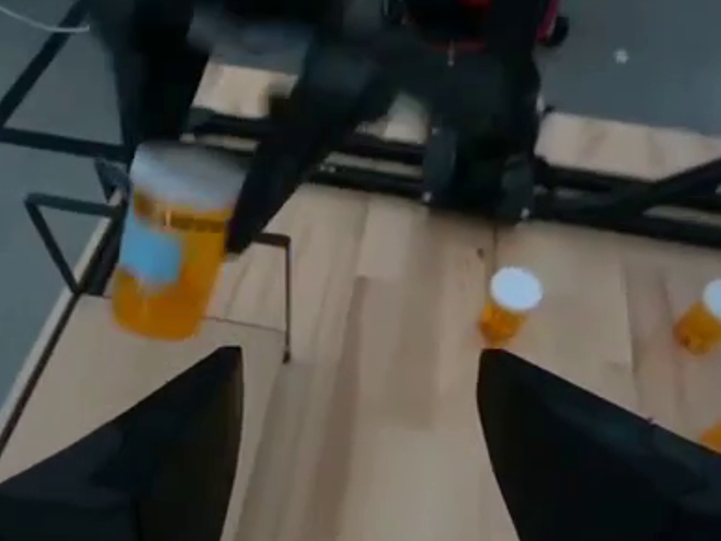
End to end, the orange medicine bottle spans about 7.5 cm.
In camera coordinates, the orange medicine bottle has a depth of 21.3 cm.
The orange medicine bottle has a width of 3.9 cm.
